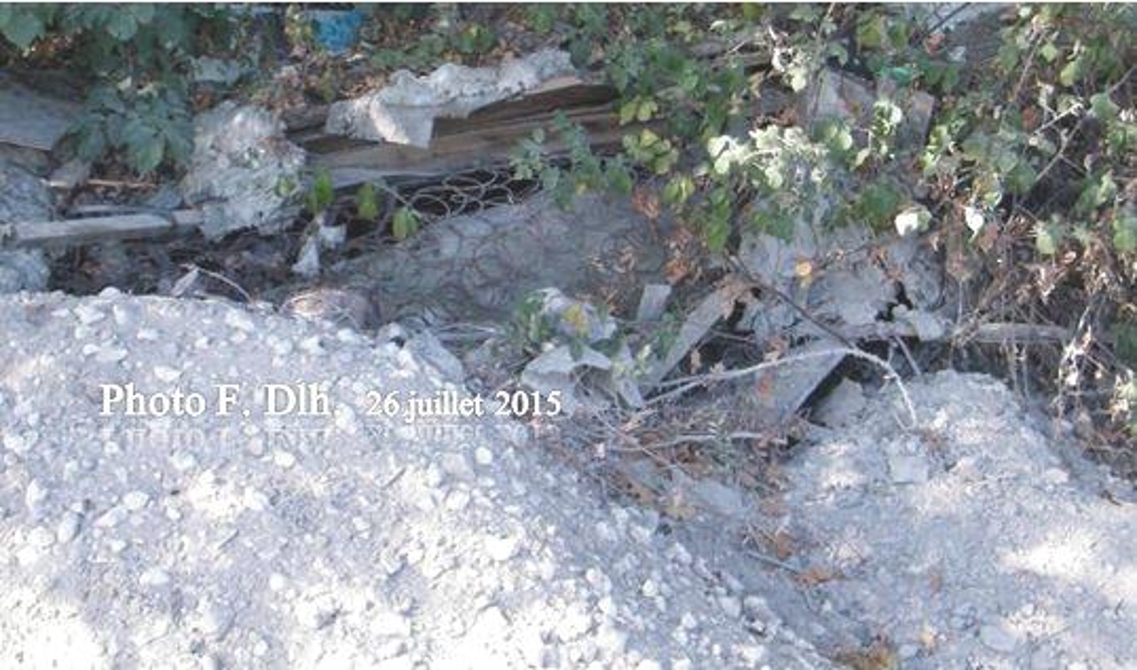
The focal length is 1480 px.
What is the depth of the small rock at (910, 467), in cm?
337.7
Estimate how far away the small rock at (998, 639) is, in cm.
302.1
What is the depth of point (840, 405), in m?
3.68
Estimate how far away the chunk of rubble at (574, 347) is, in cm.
334.8
